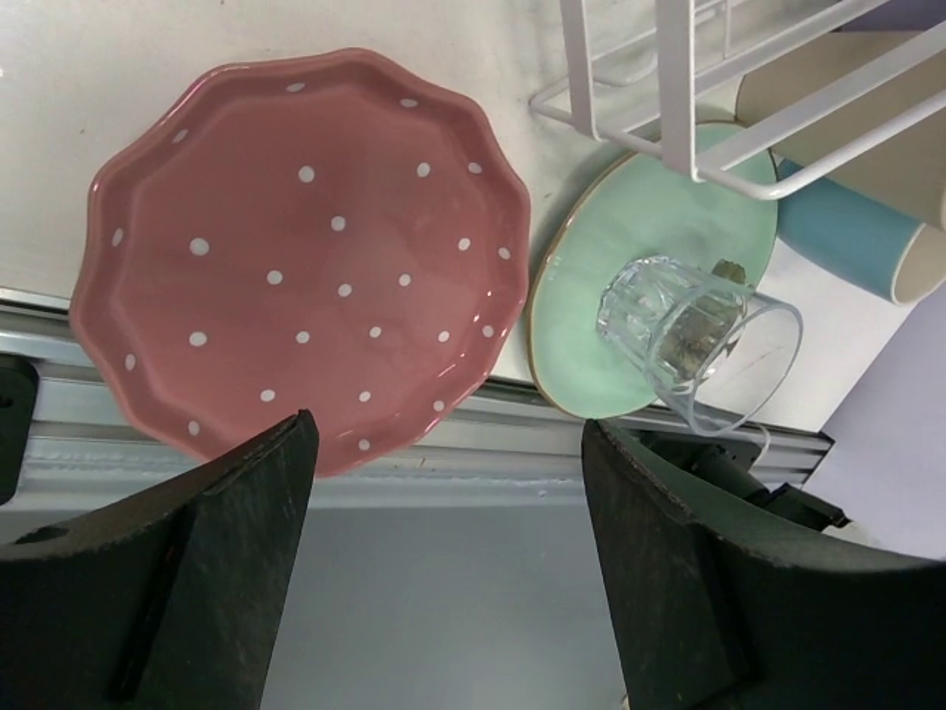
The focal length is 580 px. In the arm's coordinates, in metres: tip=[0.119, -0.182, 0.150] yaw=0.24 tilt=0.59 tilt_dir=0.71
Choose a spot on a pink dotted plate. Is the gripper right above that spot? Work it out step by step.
Pink dotted plate: at (306, 243)
Going straight down, the gripper lands at: (296, 239)
Offset right in the picture ≈ 0.003 m
Offset up in the picture ≈ -0.003 m
Picture right, in the arm's axes = (cos(yaw), sin(yaw)) = (cos(0.24), sin(0.24)) = (0.971, 0.238)
Picture up, in the arm's axes = (-sin(yaw), cos(yaw)) = (-0.238, 0.971)
Move = offset right × picture right + offset up × picture up = 0.003 × (0.971, 0.238) + (-0.003) × (-0.238, 0.971) = (0.004, -0.002) m
Goal = tip + move = (0.119, -0.182) + (0.004, -0.002) = (0.123, -0.184) m
Distance to move = √(0.004² + (-0.002)²) = 0.004 m
Lined up (within 0.02 m)? 0.004 < 0.02, so yes
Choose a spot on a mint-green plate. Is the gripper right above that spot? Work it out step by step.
Mint-green plate: at (642, 210)
Going straight down, the gripper lands at: (296, 239)
Offset right in the picture ≈ 0.197 m
Offset up in the picture ≈ -0.024 m (as if seen from straight overhead; perspective puts the point's pixel above the landing spot)
Picture right, in the arm's axes = (cos(yaw), sin(yaw)) = (cos(0.24), sin(0.24)) = (0.971, 0.238)
Picture up, in the arm's axes = (-sin(yaw), cos(yaw)) = (-0.238, 0.971)
Move = offset right × picture right + offset up × picture up = 0.197 × (0.971, 0.238) + (-0.024) × (-0.238, 0.971) = (0.197, 0.024) m
Goal = tip + move = (0.119, -0.182) + (0.197, 0.024) = (0.316, -0.158) m
Distance to move = √(0.197² + 0.024²) = 0.198 m
Lined up (within 0.02 m)? 0.198 ≥ 0.02, so no
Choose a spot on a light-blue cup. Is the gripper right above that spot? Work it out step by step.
Light-blue cup: at (884, 252)
Going straight down, the gripper lands at: (296, 239)
Offset right in the picture ≈ 0.302 m
Offset up in the picture ≈ -0.040 m
Picture right, in the arm's axes = (cos(yaw), sin(yaw)) = (cos(0.24), sin(0.24)) = (0.971, 0.238)
Picture up, in the arm's axes = (-sin(yaw), cos(yaw)) = (-0.238, 0.971)
Move = offset right × picture right + offset up × picture up = 0.302 × (0.971, 0.238) + (-0.040) × (-0.238, 0.971) = (0.303, 0.033) m
Goal = tip + move = (0.119, -0.182) + (0.303, 0.033) = (0.422, -0.149) m
Distance to move = √(0.303² + 0.033²) = 0.305 m
Lined up (within 0.02 m)? 0.305 ≥ 0.02, so no
